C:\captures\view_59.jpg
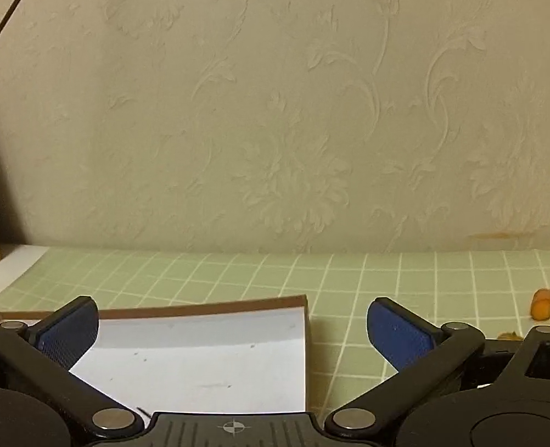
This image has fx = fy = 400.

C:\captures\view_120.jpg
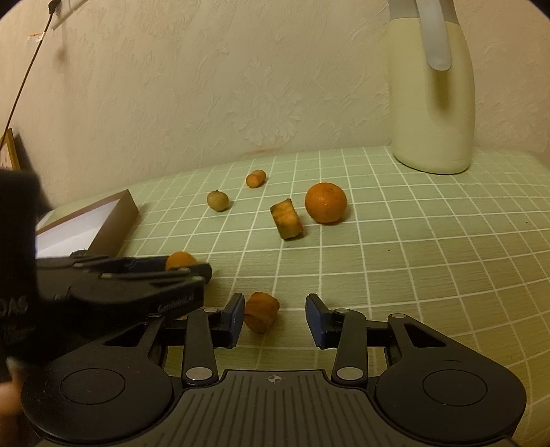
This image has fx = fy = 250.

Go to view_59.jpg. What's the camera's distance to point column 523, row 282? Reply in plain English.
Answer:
The depth is 33.6 centimetres.
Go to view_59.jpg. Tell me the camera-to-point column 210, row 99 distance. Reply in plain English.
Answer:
It's 44.2 centimetres away.
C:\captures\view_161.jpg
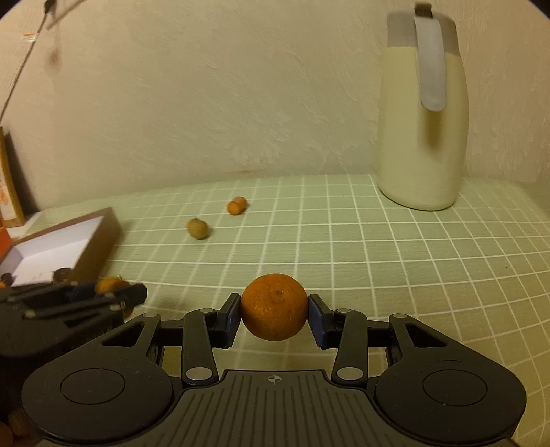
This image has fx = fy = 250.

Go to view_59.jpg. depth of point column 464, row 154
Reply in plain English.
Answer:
I'd say 38.3 centimetres.
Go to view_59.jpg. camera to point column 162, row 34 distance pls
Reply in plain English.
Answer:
It's about 42.2 centimetres away.
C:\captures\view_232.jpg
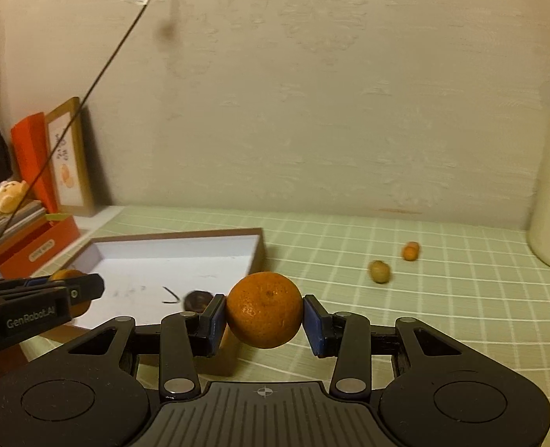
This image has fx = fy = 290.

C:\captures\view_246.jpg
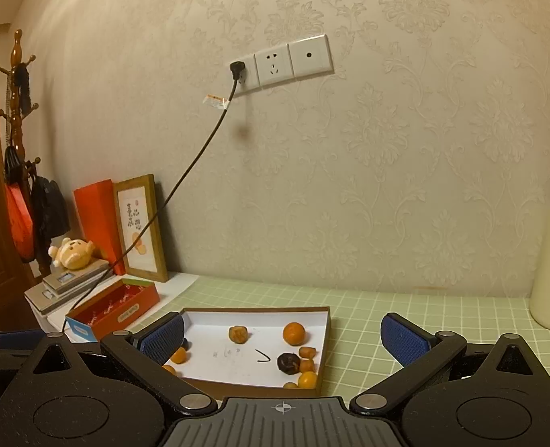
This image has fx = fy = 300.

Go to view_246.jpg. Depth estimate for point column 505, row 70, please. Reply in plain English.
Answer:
Point column 505, row 70 sits about 38.1 centimetres away.
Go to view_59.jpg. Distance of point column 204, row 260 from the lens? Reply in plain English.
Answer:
The camera is 48.3 centimetres from point column 204, row 260.
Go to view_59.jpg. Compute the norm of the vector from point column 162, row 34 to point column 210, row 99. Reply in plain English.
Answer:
roughly 9.6 centimetres
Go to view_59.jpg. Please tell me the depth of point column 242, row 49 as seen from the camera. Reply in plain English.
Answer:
Somewhere near 40.6 centimetres.
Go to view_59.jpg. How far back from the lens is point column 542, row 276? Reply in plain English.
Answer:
It's roughly 33.3 centimetres from the lens.
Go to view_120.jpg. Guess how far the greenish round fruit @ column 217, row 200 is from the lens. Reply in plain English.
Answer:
About 31.2 centimetres.
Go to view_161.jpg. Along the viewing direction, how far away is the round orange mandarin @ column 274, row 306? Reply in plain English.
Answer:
It's 12.3 centimetres away.
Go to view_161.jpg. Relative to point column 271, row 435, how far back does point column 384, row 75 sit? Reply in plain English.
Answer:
It's 22.0 centimetres deeper.
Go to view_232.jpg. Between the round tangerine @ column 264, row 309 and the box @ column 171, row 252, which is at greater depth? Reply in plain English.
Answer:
My answer is the box.
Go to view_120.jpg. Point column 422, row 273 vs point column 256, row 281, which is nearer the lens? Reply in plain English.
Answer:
Point column 422, row 273, I think.
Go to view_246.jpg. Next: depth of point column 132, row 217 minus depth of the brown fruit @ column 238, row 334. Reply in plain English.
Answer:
Something like 40.7 centimetres.
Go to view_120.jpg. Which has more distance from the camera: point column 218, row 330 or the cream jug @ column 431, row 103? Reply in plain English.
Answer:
It's the cream jug @ column 431, row 103.
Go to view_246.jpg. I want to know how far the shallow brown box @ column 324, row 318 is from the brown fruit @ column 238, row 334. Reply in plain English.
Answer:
Estimated: 16.6 centimetres.
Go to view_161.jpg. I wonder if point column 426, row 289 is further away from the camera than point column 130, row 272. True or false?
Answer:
false
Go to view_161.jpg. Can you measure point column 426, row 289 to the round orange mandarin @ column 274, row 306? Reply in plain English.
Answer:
About 17.1 centimetres, straight-line.
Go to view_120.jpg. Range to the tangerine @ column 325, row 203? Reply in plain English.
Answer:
Looks like 24.0 centimetres.
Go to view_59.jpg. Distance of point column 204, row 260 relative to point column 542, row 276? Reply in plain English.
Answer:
~37.4 centimetres
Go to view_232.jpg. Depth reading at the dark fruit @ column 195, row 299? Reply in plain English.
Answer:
The dark fruit @ column 195, row 299 sits about 31.3 centimetres away.
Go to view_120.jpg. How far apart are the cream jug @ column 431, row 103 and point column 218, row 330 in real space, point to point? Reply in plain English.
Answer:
I'd say 32.4 centimetres.
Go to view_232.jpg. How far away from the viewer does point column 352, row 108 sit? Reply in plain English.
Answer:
About 43.1 centimetres.
